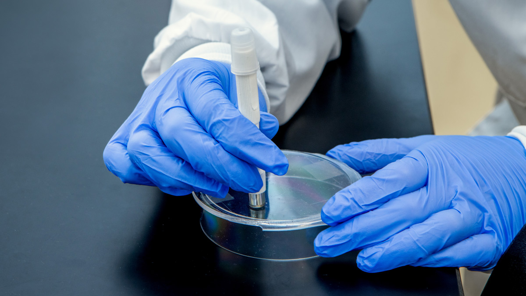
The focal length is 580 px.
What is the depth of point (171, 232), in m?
0.39
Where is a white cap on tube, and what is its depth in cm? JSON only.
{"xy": [243, 52], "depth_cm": 33.0}
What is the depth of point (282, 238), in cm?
35.4
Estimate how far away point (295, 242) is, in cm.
35.8
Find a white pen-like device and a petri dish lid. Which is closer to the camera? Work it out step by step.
White pen-like device: at (247, 90), depth ≈ 34.7 cm
Petri dish lid: at (286, 194), depth ≈ 38.8 cm
Compare the depths: 34.7 < 38.8
Answer: white pen-like device
